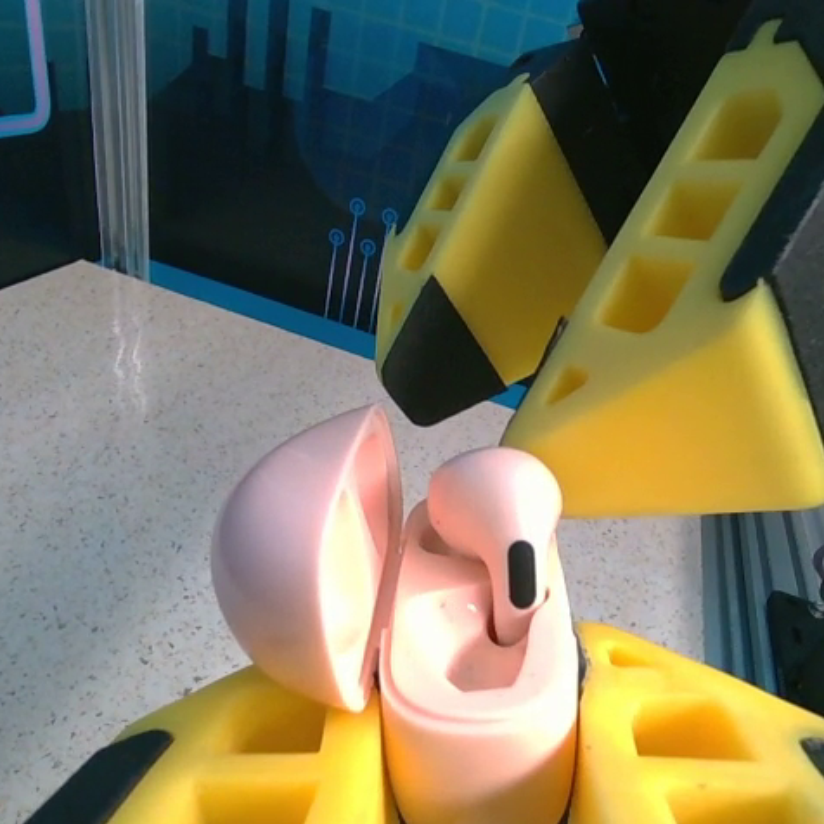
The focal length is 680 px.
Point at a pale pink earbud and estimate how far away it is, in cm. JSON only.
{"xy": [495, 501], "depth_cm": 7.7}
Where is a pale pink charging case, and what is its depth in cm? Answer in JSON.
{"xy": [326, 598], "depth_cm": 6.0}
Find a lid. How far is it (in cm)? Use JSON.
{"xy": [307, 535], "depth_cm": 6.3}
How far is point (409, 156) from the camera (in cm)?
66.8
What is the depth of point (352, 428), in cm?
8.0
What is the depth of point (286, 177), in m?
0.71
